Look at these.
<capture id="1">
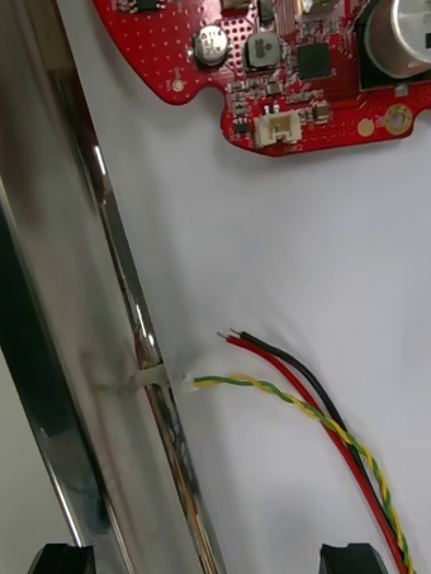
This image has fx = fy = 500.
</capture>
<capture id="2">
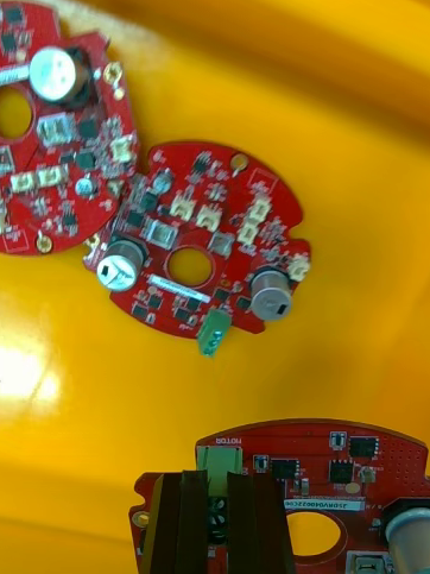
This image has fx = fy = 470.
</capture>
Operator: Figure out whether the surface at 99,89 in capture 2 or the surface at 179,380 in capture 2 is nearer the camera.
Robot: Looks like the surface at 99,89 in capture 2.
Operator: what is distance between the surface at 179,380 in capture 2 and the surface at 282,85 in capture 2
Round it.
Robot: About 14 cm.
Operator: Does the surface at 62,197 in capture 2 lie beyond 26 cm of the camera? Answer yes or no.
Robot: No.
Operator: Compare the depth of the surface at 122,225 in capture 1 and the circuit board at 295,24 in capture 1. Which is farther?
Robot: Looks like the surface at 122,225 in capture 1.
